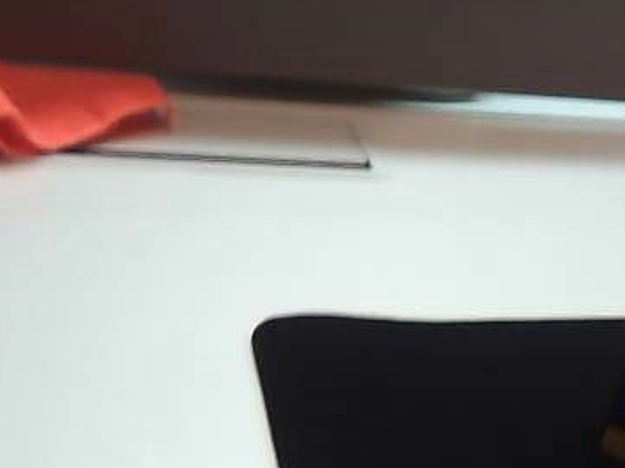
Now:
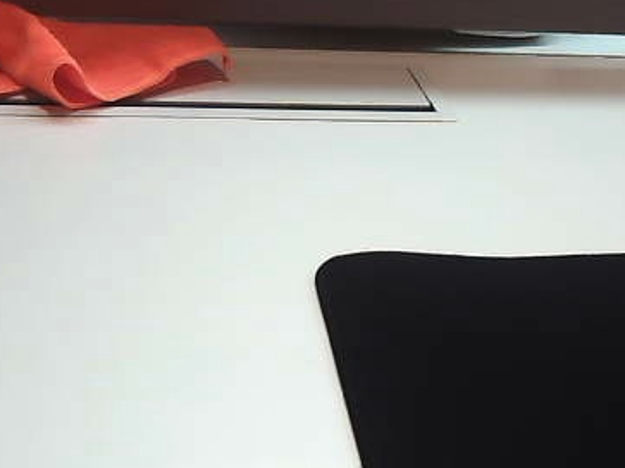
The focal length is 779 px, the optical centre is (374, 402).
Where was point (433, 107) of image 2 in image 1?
[369, 165]
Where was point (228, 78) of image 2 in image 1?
[171, 128]
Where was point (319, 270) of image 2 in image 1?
[255, 332]
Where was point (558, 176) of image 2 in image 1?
[486, 238]
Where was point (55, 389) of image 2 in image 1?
out of view
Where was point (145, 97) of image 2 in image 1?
[88, 145]
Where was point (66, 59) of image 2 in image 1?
[8, 108]
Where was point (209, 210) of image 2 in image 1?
[149, 267]
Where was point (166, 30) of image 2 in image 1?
[110, 77]
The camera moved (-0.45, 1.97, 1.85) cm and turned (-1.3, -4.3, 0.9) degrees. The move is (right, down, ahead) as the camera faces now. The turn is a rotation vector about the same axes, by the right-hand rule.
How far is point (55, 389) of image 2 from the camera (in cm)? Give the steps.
Match in image 1: out of view, so can't triangulate
Depth: about 30.2 cm
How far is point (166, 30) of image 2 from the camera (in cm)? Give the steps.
Match in image 1: (110, 77)
Lens distortion: small
Corrected for the turn = (110, 77) rotated by (1.3, 4.3, -0.9) degrees = (166, 67)
Shift in y = 67 - 30 = 37 px
Pixels from centre = 67 - 402 = -335 px
Depth = (focal length * move down - pixels from centre * move ahead) / shift = (779 * 1.97 - (-335) * 1.85) / 37 = (1534.63 - (-619.75)) / 37 = 2154.38 / 37 = 58.2 cm
